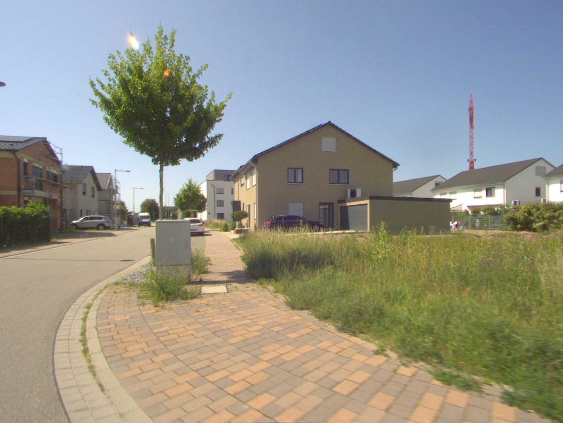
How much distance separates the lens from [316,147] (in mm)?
30501

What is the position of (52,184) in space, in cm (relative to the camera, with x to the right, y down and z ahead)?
(-1870, -214, 2811)

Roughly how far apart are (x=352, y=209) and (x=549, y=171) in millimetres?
39206

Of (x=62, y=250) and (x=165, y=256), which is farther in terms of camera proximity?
(x=62, y=250)

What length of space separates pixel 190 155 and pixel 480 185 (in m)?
52.0

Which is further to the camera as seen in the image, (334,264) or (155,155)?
(155,155)

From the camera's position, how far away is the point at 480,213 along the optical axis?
141ft

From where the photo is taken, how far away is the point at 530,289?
525cm

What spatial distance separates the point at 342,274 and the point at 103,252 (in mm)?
12102

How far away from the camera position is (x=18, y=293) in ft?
22.4

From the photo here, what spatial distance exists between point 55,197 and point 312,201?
71.9ft

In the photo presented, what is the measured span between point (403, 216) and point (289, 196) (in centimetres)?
938

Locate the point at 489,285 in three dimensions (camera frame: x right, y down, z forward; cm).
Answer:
(332, 114, 553)

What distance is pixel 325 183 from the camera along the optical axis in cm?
3064

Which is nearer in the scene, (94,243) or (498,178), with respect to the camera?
(94,243)

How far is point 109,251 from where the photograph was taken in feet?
50.0

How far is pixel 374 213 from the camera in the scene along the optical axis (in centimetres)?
2560

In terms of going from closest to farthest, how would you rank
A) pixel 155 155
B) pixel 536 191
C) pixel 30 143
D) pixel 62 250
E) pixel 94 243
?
pixel 155 155, pixel 62 250, pixel 94 243, pixel 30 143, pixel 536 191

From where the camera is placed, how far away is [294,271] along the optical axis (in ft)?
24.1

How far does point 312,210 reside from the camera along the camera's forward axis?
30.2 meters

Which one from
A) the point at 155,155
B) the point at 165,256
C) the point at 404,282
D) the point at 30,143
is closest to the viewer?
the point at 404,282

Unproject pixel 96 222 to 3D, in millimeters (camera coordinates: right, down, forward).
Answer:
(-20182, 1168, 37469)

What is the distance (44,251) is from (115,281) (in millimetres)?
8968
